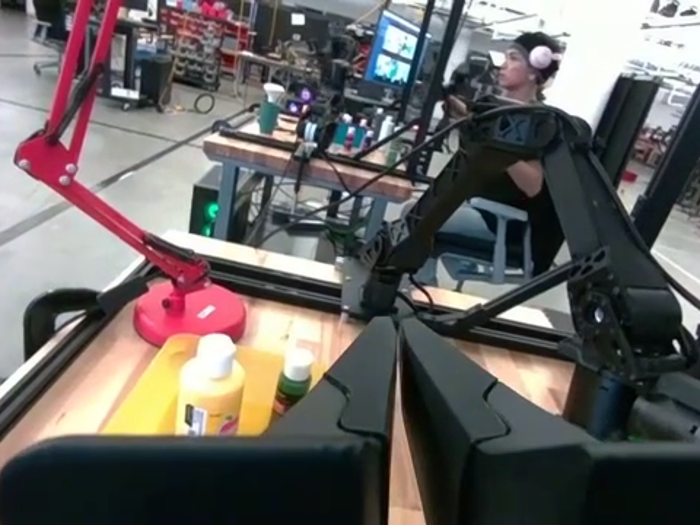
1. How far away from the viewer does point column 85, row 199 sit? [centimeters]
50.7
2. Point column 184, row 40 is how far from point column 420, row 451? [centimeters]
586.2
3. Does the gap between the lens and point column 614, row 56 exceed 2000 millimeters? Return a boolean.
true
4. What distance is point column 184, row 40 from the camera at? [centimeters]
510.6
